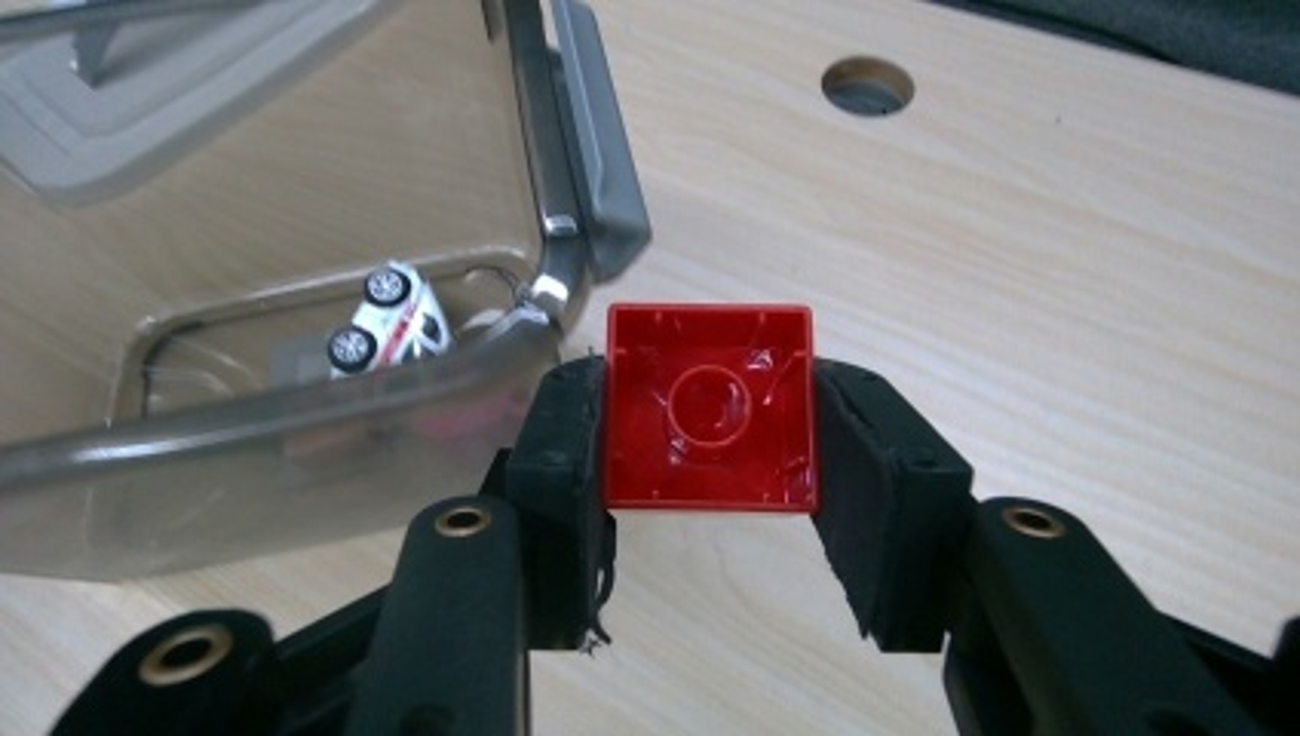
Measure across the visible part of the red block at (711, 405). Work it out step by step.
Physical span ≈ 3.0 cm
Edge pixels: (711, 305), (711, 507)
Span in the image = 507 - 305 = 202 px
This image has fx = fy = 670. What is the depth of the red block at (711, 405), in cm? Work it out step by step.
Depth = focal length * physical span / span in the image = 670 * 3.0 / 202 = 10.0 cm
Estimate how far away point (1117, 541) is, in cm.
24.0
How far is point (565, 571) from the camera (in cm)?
7.5
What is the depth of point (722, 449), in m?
0.10
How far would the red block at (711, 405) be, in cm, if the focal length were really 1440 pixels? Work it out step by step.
Depth = focal length * physical span / span in the image = 1440 * 3.0 / 202 = 21.4 cm
